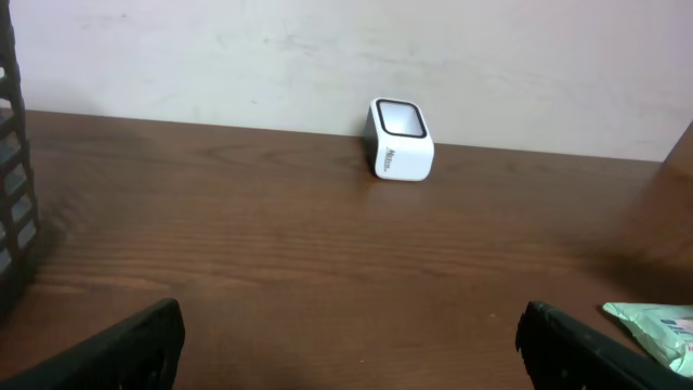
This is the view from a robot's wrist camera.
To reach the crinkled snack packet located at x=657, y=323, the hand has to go right.
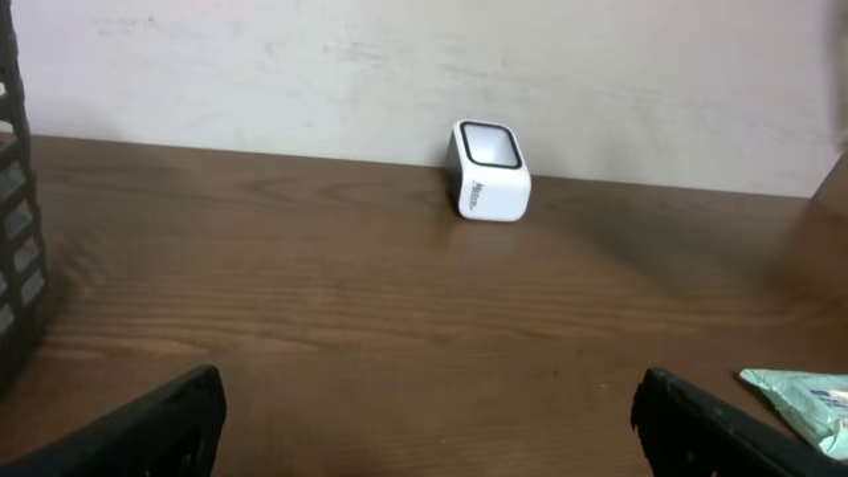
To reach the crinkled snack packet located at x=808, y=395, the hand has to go right.
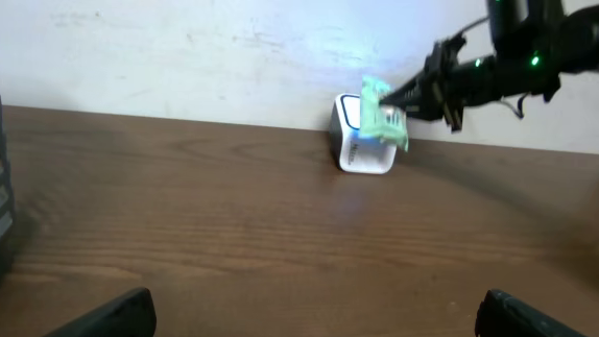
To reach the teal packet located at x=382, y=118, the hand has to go right.
